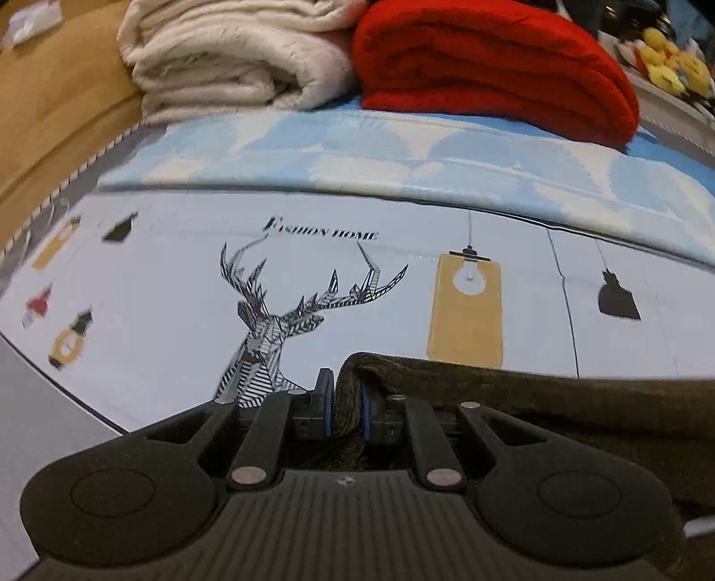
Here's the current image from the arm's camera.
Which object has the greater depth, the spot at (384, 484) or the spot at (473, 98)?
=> the spot at (473, 98)
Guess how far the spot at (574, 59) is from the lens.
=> 34.6cm
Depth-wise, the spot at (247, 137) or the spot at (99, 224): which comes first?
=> the spot at (99, 224)
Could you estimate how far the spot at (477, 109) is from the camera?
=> 50.5cm
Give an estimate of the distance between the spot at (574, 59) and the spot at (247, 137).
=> 58.7cm
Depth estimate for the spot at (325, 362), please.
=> 24.8cm
